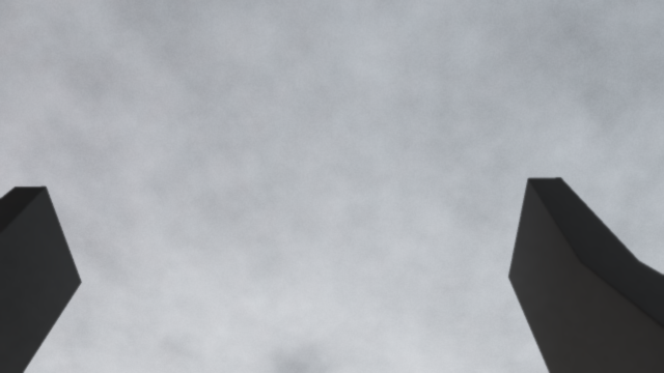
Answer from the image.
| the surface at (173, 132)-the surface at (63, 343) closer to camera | surface at (173, 132) |
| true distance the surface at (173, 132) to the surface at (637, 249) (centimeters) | 27 |
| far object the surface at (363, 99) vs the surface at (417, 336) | surface at (417, 336) |
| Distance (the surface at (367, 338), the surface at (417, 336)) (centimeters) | 3 |
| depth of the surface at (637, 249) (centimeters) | 29 |
